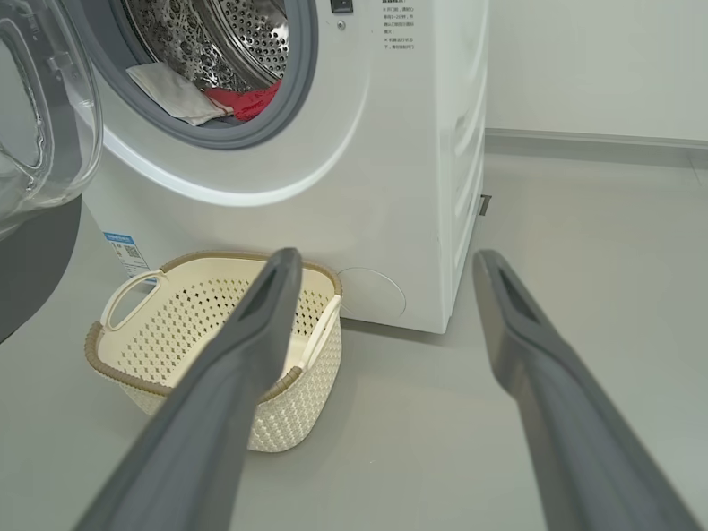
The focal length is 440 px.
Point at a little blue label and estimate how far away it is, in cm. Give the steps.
Location: (124, 249)
Opposite edges: (116, 233), (140, 272)
Span in pixels = sqrt((140 - 116)**2 + (272 - 233)**2) = 46 px
Physical span ~ 7.7 cm
Distance = focal length * physical span / span in pixels = 440 * 7.7 / 46 = 73.7 cm
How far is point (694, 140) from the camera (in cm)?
88.3
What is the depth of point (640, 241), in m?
0.751
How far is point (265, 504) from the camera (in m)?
0.471
